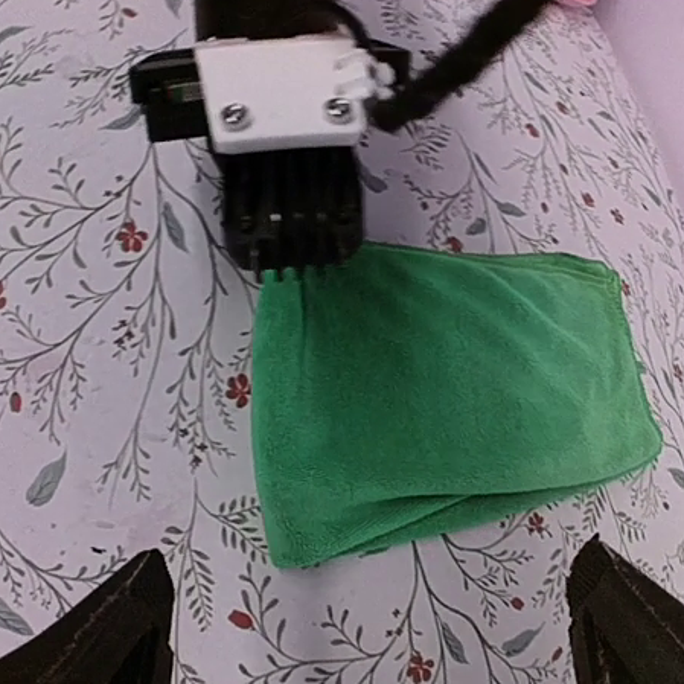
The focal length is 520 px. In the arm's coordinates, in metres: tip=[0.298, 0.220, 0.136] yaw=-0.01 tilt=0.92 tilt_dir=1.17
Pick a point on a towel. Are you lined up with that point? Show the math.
Towel: at (447, 395)
Spot straight below the gripper: (234, 543)
Gap right in the image ~ 0.106 m
Gap up in the image ~ 0.073 m
Image right, in the arm's axes = (cos(yaw), sin(yaw)) = (cos(-0.01), sin(-0.01)) = (1.000, -0.010)
Image up, in the arm's axes = (-sin(yaw), cos(yaw)) = (0.010, 1.000)
Move = gap right * image right + gap up * image up = 0.106 * (1.000, -0.010) + 0.073 * (0.010, 1.000) = (0.107, 0.072) m
New position = tip + move = (0.298, 0.220) + (0.107, 0.072) = (0.405, 0.292) m
Length of the move = sqrt(0.107**2 + 0.072**2) = 0.129 m
Lined up (within 0.02 m)? 0.129 >= 0.02, so no
